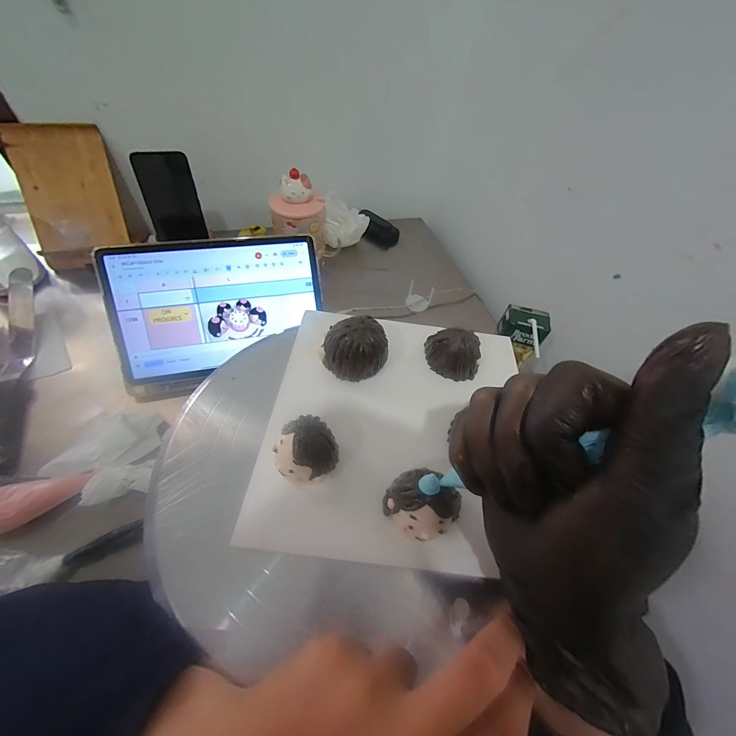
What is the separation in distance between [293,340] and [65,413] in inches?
12.19

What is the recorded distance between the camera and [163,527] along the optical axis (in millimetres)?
209

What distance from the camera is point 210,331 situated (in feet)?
1.350

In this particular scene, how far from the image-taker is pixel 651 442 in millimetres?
97

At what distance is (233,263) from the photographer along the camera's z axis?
0.406m

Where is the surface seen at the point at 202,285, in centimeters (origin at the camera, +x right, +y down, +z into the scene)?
(-21.1, -10.6, 40.2)

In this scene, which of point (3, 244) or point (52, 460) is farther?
point (3, 244)

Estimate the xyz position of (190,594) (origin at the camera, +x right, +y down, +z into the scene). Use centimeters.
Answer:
(-11.4, 14.4, 20.2)

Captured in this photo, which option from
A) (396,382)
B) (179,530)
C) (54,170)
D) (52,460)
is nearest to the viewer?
(179,530)

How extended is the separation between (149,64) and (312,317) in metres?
0.553

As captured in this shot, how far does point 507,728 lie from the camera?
127 mm

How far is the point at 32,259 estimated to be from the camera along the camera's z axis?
0.516 m

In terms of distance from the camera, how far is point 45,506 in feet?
1.031

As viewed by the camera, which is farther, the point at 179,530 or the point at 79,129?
the point at 79,129

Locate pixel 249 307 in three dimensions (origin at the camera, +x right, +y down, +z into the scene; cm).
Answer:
(-15.8, -8.0, 42.1)

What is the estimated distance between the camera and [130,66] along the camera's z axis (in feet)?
1.604

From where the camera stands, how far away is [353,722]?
0.122 metres

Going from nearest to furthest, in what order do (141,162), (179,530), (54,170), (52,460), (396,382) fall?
1. (179,530)
2. (396,382)
3. (52,460)
4. (141,162)
5. (54,170)

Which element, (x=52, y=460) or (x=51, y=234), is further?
(x=51, y=234)

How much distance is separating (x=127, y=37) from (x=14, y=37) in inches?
6.38

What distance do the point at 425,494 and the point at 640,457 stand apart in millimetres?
117

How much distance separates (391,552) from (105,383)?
407 millimetres

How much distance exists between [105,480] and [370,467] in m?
0.281
